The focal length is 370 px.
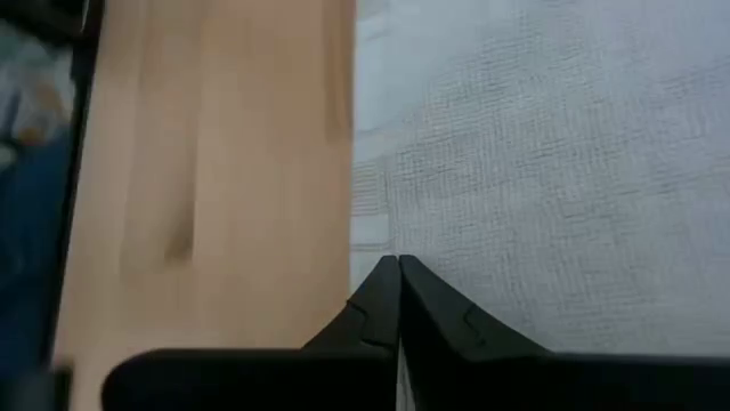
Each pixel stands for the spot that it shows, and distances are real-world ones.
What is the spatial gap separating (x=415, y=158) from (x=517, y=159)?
0.099ft

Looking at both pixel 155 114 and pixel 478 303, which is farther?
pixel 155 114

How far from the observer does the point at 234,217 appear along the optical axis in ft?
0.48

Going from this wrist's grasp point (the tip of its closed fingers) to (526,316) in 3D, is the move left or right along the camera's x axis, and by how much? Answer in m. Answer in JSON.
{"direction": "right", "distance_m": 0.030}

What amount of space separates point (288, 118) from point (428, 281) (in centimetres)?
9.1

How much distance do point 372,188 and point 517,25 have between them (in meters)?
0.07

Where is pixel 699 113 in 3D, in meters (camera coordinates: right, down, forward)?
(0.080, -0.023, 0.088)

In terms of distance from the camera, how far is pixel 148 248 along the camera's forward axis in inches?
6.46

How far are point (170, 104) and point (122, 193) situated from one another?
0.05 m

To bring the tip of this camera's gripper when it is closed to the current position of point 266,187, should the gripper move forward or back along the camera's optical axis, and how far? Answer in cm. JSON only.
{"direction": "forward", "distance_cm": 3.3}

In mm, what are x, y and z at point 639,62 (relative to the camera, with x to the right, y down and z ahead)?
(71, -38, 96)

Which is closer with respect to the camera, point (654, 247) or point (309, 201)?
point (654, 247)

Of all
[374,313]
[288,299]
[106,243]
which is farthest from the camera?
[106,243]

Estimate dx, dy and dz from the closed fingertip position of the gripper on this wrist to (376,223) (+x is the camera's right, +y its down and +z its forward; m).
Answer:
(-0.007, -0.014, 0.010)

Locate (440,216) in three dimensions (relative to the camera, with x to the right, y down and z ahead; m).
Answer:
(0.022, 0.003, 0.110)

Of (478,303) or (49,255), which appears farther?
(49,255)

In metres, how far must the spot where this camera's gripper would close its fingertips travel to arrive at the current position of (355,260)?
0.02

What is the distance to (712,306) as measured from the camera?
80 millimetres

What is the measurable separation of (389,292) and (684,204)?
0.236 feet

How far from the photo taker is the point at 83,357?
166mm

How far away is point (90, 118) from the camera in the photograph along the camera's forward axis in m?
0.21

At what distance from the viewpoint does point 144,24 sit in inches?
8.22

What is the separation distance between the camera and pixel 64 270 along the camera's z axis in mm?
189

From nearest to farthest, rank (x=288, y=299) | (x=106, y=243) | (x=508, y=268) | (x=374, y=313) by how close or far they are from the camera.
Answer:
(x=374, y=313), (x=508, y=268), (x=288, y=299), (x=106, y=243)

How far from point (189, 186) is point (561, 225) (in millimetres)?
145

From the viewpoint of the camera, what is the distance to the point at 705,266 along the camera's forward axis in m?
0.08

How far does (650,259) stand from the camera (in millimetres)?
86
